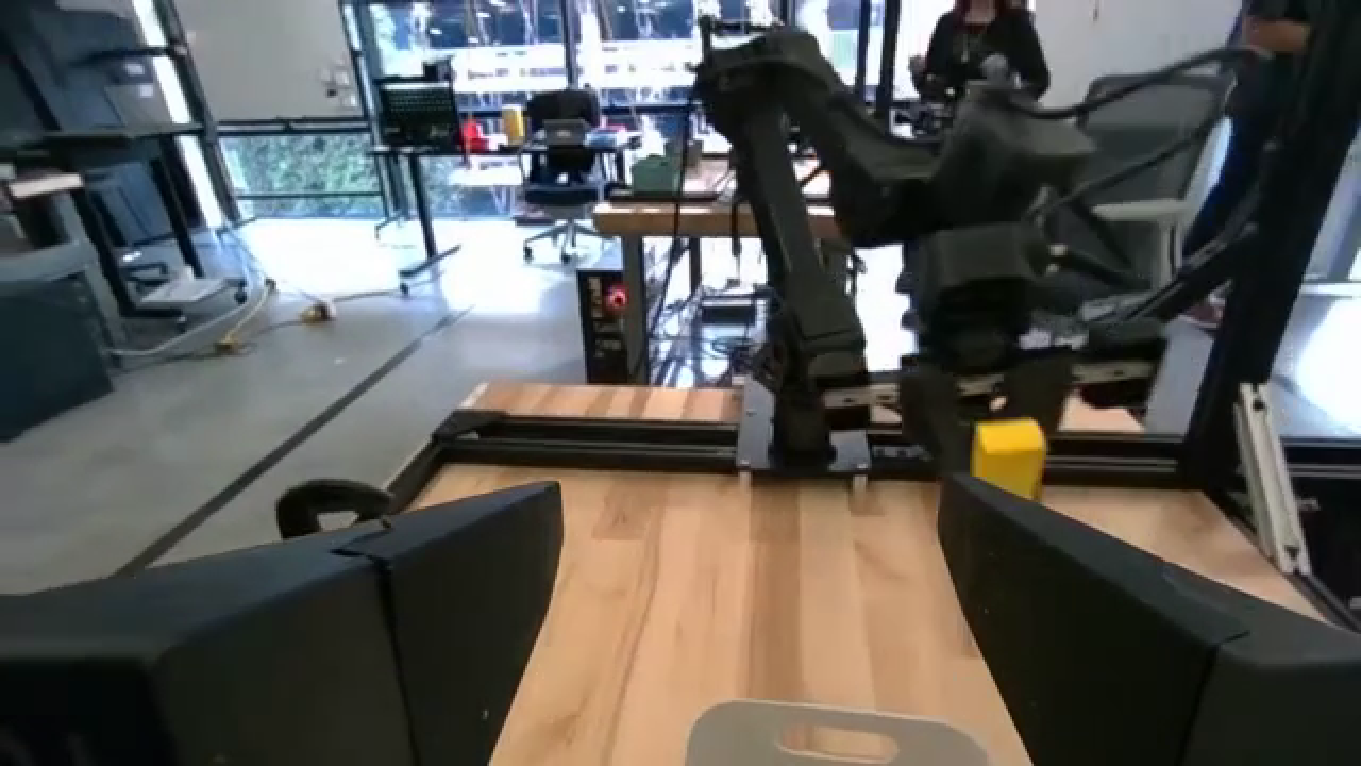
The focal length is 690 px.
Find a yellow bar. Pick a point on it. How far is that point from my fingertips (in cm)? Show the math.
Where the fingertips would meet: at (751, 510), depth ≈ 11.0 cm
Yellow bar: at (1009, 443), depth ≈ 32.5 cm
Ahead = object depth - fingertip depth = 32.5 - 11.0 = 21.5 cm
Right of the fingertips ≈ 14.2 cm
Down from the fingertips ≈ 0.7 cm
Distance = √(ahead² + right² + down²) = √(21.5² + 14.2² + 0.7²) = 25.8 cm
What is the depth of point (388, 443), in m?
2.457
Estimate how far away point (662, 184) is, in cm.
210.7
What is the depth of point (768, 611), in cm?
50.7
